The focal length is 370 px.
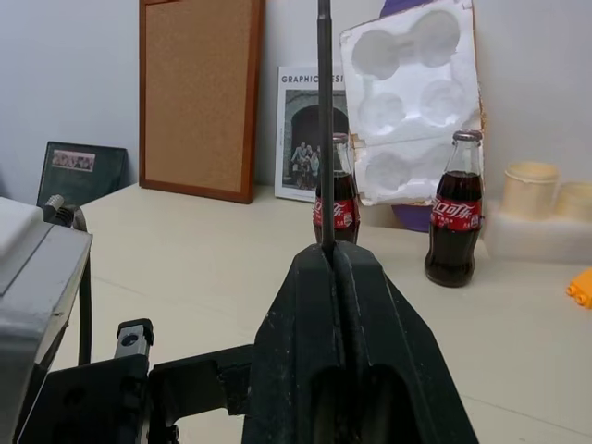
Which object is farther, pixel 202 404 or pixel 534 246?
pixel 534 246

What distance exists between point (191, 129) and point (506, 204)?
0.590 meters

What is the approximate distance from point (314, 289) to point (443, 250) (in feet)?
1.317

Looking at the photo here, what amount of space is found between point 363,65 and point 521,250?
358 millimetres

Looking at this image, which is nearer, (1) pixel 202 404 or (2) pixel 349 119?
(1) pixel 202 404

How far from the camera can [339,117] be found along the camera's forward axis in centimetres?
64.6

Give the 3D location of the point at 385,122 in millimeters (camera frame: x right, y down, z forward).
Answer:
(144, -156, 558)

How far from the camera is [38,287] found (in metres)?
0.073

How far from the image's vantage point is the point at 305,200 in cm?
69.4

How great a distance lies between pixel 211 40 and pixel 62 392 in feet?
2.376

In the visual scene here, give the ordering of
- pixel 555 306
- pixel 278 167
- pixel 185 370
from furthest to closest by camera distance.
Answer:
1. pixel 278 167
2. pixel 555 306
3. pixel 185 370

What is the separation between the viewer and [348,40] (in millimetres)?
567

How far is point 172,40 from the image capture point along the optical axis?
735 millimetres

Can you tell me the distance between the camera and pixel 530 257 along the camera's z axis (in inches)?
18.94

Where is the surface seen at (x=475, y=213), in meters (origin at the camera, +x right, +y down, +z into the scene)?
(0.210, -0.011, 0.409)

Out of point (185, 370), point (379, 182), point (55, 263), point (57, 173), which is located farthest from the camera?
point (57, 173)

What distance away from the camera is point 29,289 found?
71mm

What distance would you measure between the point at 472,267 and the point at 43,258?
45.6cm

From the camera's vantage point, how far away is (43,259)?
8.0 cm

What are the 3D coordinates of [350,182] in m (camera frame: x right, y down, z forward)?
(0.071, -0.050, 0.446)

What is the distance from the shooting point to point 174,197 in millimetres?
761

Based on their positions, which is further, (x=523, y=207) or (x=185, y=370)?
(x=523, y=207)

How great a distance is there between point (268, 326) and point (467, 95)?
55.2 centimetres
